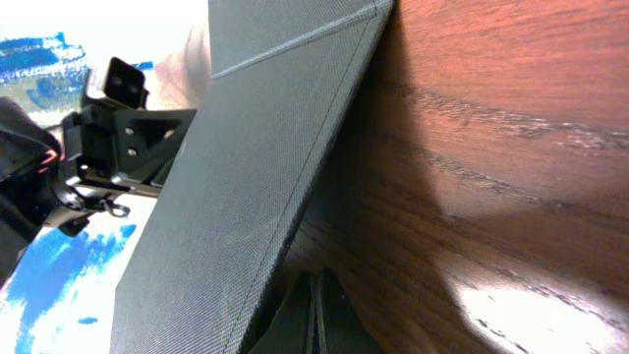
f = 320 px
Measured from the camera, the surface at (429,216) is 77 millimeters away.
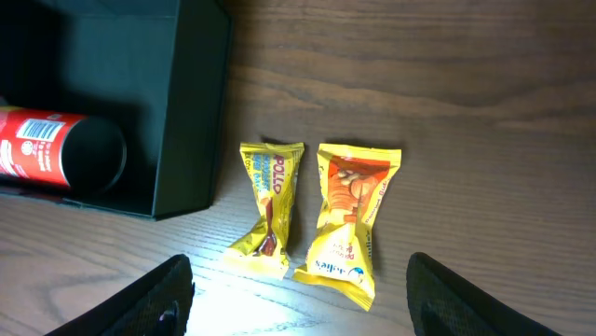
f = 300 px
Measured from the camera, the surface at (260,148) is 256 millimeters away.
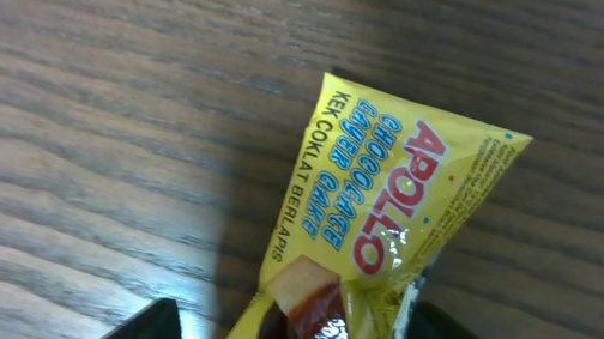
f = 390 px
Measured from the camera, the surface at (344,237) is 90 millimeters away.
